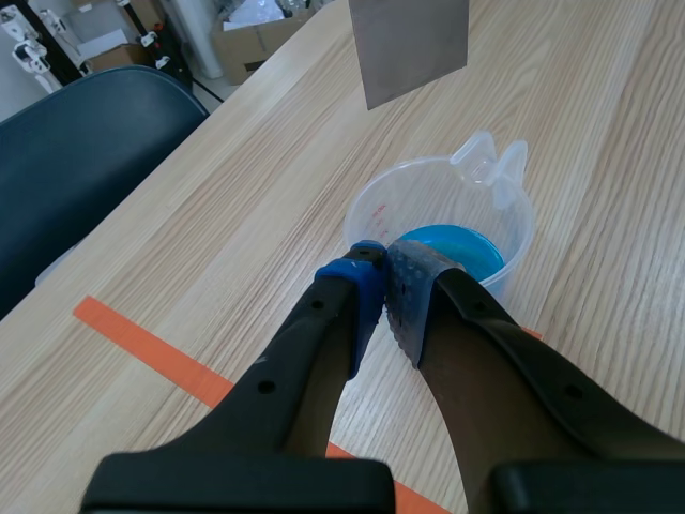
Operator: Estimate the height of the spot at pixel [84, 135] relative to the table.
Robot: Around 32mm.
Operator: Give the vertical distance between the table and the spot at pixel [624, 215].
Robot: Around 0mm.
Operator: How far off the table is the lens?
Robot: Around 248mm.
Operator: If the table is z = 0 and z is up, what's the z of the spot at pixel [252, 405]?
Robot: Around 188mm.
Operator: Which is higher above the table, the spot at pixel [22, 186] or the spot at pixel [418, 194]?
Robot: The spot at pixel [418, 194].
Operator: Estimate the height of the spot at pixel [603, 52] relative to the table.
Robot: Around 0mm.
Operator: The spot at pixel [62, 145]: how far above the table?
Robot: Around 34mm.
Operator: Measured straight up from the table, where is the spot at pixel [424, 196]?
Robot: Around 60mm.
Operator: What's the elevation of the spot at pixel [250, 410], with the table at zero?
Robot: Around 188mm.
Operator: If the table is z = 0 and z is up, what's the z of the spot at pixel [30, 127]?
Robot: Around 60mm.
